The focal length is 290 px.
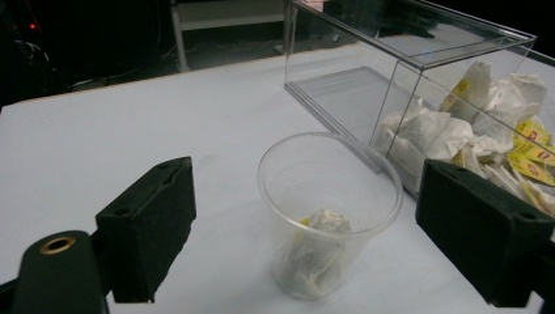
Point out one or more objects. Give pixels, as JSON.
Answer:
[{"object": "clear plastic cup", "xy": [327, 211]}]

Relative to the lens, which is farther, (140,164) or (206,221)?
(140,164)

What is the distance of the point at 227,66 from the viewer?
0.429 meters

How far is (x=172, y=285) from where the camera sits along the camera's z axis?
0.619 feet

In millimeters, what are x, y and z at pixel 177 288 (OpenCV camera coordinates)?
(-67, 87, 188)

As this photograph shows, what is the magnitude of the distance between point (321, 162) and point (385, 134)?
0.104 metres

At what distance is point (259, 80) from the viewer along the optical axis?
1.313 ft

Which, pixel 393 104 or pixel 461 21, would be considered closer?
pixel 393 104

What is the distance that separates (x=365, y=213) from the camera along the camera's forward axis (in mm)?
159

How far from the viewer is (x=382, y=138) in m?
0.253

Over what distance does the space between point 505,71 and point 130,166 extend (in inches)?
14.48

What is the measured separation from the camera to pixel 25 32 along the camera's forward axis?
1.318 m

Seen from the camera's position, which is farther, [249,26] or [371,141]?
[249,26]

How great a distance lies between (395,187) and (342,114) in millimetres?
166

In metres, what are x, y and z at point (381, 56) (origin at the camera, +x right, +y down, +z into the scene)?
(0.084, -0.081, 0.228)

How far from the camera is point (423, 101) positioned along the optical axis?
0.697ft

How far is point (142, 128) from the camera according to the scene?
308 millimetres

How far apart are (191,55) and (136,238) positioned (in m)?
2.030
